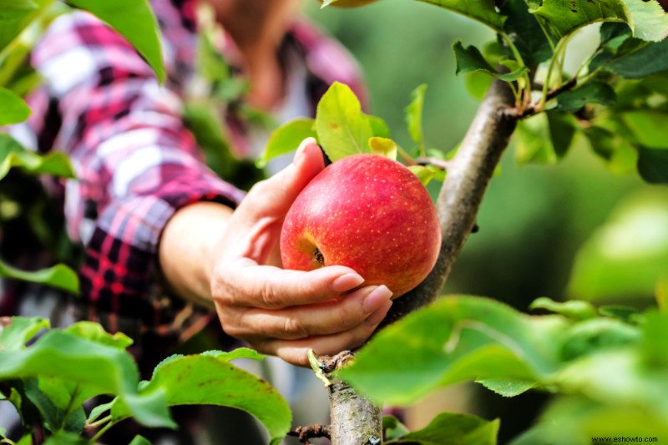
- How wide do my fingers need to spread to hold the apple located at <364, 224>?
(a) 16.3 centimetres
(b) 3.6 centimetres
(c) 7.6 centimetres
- (c) 7.6 centimetres
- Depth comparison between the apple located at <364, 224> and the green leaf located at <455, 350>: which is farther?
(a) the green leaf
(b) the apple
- (b) the apple
